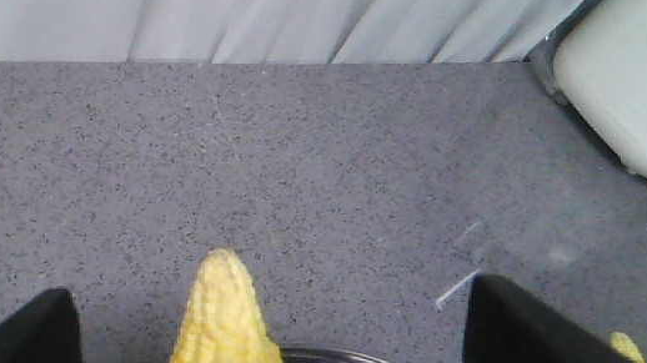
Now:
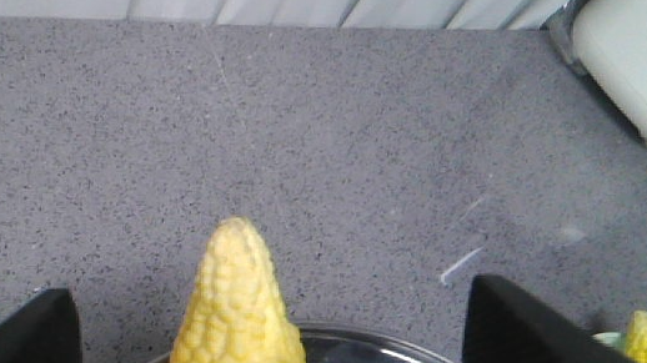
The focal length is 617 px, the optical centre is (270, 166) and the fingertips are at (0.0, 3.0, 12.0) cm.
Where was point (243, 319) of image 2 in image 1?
[228, 338]
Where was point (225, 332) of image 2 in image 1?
[213, 349]
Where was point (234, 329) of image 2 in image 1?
[221, 347]
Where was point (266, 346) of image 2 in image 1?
[249, 361]
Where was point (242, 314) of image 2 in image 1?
[228, 334]
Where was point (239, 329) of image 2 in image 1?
[225, 347]
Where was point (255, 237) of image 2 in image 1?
[238, 266]
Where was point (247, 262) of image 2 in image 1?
[232, 288]
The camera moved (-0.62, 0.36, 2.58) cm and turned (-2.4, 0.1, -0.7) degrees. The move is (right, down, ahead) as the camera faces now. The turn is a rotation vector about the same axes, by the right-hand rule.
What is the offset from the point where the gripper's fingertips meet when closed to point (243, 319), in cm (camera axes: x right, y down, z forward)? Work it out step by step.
Match in image 1: (228, 338)
Lens distortion: small
With the camera's turn undone = (228, 338) rotated by (2.4, -0.1, 0.7) degrees = (225, 310)
Shift in x = 225 - 243 = -18 px
Pixels from centre = 225 - 270 = -45 px
Depth = (focal length × move right - pixels from centre × move ahead) / shift = (617 × (-0.62) - (-45) × 2.58) / (-18) = (-382.54 - (-116.1)) / (-18) = -266.44 / (-18) = 14.8 cm
Right of the camera = (x - centre x) × depth / focal length = (243 - 270) × 14.8 / 617 = -0.6 cm
Down from the camera = (y - centre y) × depth / focal length = (319 - 166) × 14.8 / 617 = 3.7 cm
Offset = (right, down, depth) - fingertips = (-0.6, 3.7, 14.8) - (0.0, 3.0, 12.0) = (-0.6, 0.7, 2.8) cm
Between the fingers? no
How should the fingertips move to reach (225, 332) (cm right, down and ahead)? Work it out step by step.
Match in image 1: (213, 349)
Lens distortion: small, but the shift is too small to rely on once the turn is undone
Depth by eye ≈ 15.2 cm
Right of the camera = (x - centre x) × depth / focal length = (225 - 270) × 15.2 / 617 = -1.1 cm
Down from the camera = (y - centre y) × depth / focal length = (332 - 166) × 15.2 / 617 = 4.1 cm
Offset = (right, down, depth) - fingertips = (-1.1, 4.1, 15.2) - (0.0, 3.0, 12.0) = (-1.1, 1.1, 3.2) cm
Between the fingers? no
